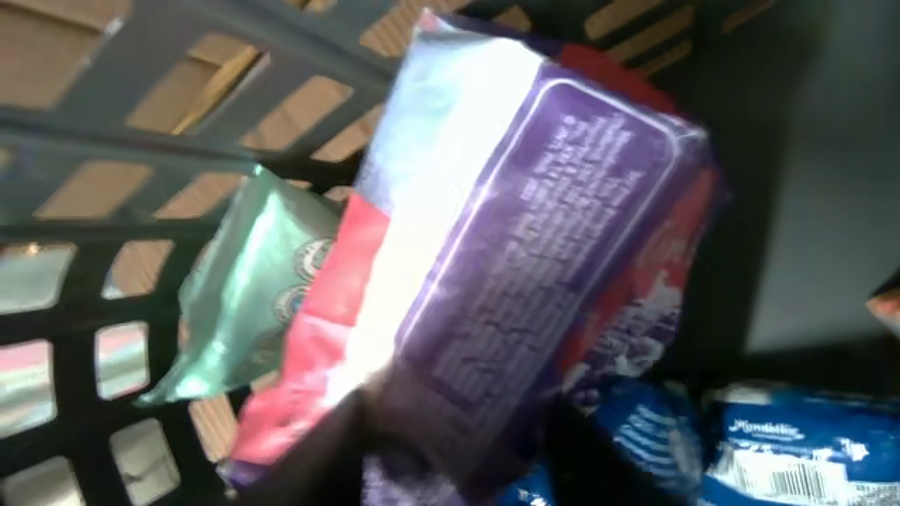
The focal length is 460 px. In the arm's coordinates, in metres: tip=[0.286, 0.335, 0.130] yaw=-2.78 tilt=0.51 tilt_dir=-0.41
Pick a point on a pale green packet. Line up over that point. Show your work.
Pale green packet: pixel (246, 295)
Going straight down, the gripper lands at: (449, 415)
Offset right in the picture ≈ -0.059 m
Offset up in the picture ≈ 0.020 m
Picture right, in the arm's axes = (cos(yaw), sin(yaw)) = (cos(-2.78), sin(-2.78)) = (-0.935, -0.354)
Picture up, in the arm's axes = (-sin(yaw), cos(yaw)) = (0.354, -0.935)
Move = offset right * picture right + offset up * picture up = -0.059 * (-0.935, -0.354) + 0.020 * (0.354, -0.935) = (0.062, 0.002) m
New position = tip + move = (0.286, 0.335) + (0.062, 0.002) = (0.348, 0.337) m
Length of the move = sqrt(0.062^2 + 0.002^2) = 0.062 m
Lined up before the move (within 0.02 m)? 0.062 >= 0.02, so no
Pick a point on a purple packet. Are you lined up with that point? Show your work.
Purple packet: pixel (549, 267)
Going straight down, the gripper lands at: (449, 415)
Offset right in the picture ≈ 0.023 m
Offset up in the picture ≈ 0.035 m
Picture right, in the arm's axes = (cos(yaw), sin(yaw)) = (cos(-2.78), sin(-2.78)) = (-0.935, -0.354)
Picture up, in the arm's axes = (-sin(yaw), cos(yaw)) = (0.354, -0.935)
Move = offset right * picture right + offset up * picture up = 0.023 * (-0.935, -0.354) + 0.035 * (0.354, -0.935) = (-0.009, -0.041) m
New position = tip + move = (0.286, 0.335) + (-0.009, -0.041) = (0.277, 0.294) m
Length of the move = sqrt((-0.009)^2 + (-0.041)^2) = 0.042 m
Lined up (within 0.02 m)? 0.042 >= 0.02, so no
